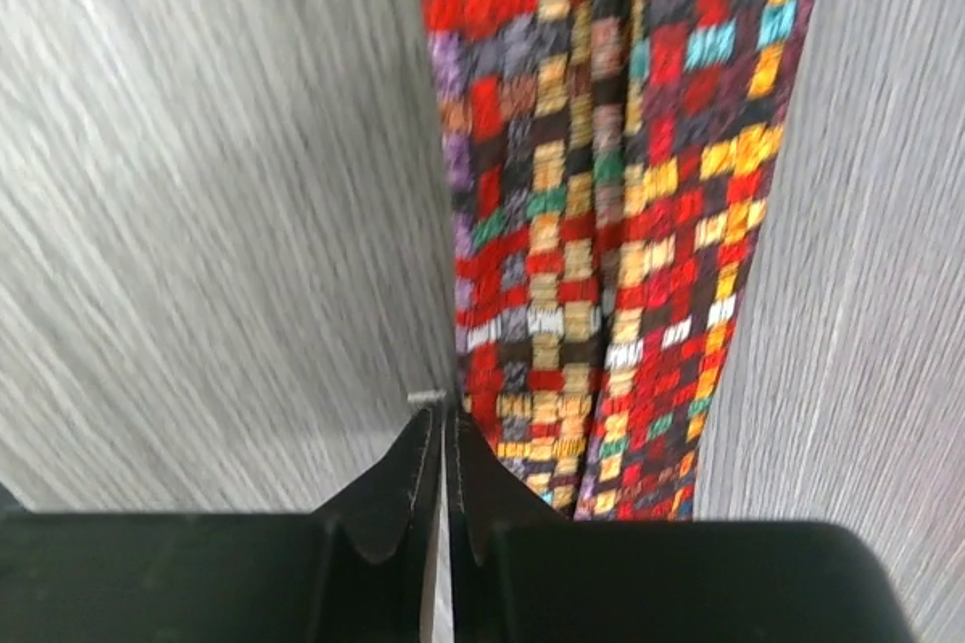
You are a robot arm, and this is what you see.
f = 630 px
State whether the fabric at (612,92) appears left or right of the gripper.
Right
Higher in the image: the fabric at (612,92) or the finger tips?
The fabric at (612,92)
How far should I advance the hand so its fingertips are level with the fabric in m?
0.012 m
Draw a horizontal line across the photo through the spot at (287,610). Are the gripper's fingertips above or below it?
Above
